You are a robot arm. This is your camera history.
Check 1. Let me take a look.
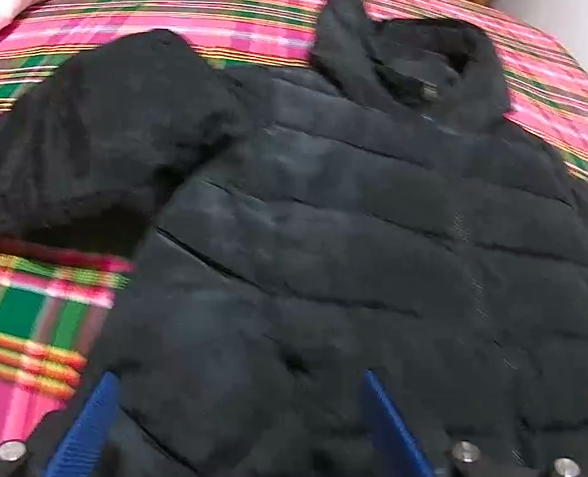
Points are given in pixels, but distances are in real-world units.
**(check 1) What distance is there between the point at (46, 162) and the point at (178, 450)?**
Roughly 173 mm

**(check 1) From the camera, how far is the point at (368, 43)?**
Roughly 393 mm

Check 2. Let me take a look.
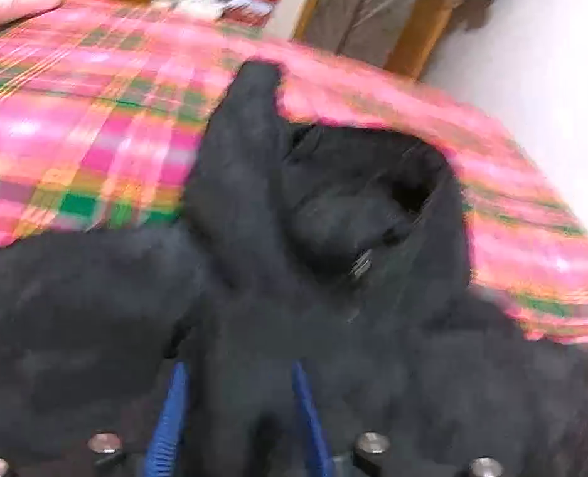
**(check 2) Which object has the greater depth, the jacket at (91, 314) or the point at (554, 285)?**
The point at (554, 285)

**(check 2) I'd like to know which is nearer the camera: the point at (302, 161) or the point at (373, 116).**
The point at (302, 161)

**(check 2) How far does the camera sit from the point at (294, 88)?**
Roughly 672 mm

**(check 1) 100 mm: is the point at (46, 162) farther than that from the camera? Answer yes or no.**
Yes

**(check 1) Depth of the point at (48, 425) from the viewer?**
Roughly 68 mm

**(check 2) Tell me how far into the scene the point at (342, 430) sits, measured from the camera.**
Roughly 83 mm

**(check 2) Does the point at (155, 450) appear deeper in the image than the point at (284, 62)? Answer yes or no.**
No

